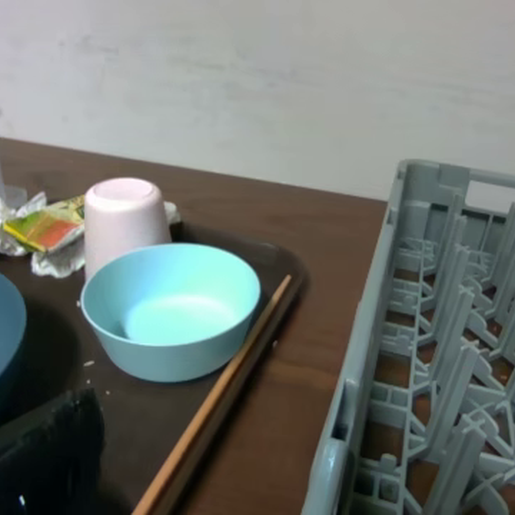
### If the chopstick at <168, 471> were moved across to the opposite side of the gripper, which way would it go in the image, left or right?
right

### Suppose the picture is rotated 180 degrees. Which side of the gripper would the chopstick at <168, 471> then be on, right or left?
right

